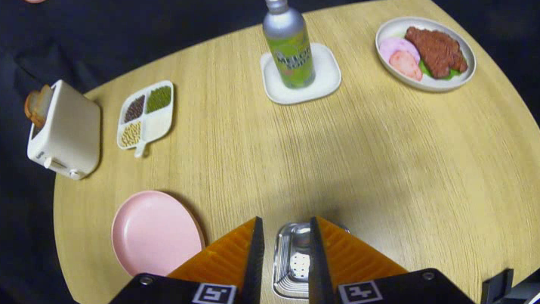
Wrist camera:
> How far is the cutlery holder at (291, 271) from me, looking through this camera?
28.7 cm.
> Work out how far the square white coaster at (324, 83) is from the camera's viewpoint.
It's 40.5 cm away.
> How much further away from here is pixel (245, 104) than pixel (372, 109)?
Pixel (245, 104) sits 7.7 cm further back.
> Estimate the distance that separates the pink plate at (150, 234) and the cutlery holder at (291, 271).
Looks like 25.1 cm.
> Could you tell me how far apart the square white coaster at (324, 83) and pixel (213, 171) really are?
Around 25.5 cm, point to point.
